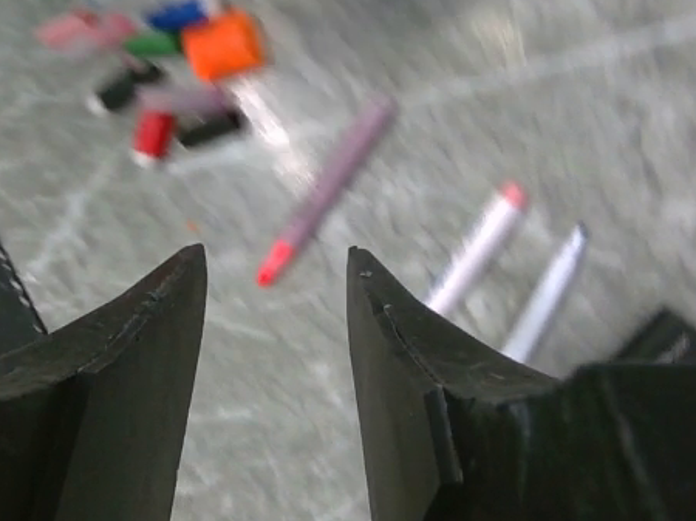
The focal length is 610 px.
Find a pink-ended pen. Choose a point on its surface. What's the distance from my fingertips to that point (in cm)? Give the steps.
Where the fingertips would meet: pixel (272, 262), depth ≈ 14.9 cm
Pink-ended pen: pixel (373, 119), depth ≈ 27.3 cm
Forward = object depth - fingertip depth = 27.3 - 14.9 = 12.4 cm
Right of the fingertips ≈ 4.1 cm
Down from the fingertips ≈ -4.8 cm
Straight-line distance = √(forward² + right² + down²) = √(12.4² + 4.1² + (-4.8)²) = 13.9 cm
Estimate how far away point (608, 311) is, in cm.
24.1
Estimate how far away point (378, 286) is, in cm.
11.6
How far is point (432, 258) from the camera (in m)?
0.27
